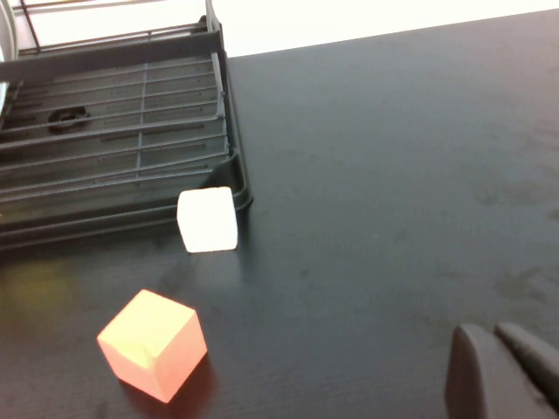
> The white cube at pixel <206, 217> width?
approximately 0.040 m
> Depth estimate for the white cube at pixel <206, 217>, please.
approximately 0.371 m
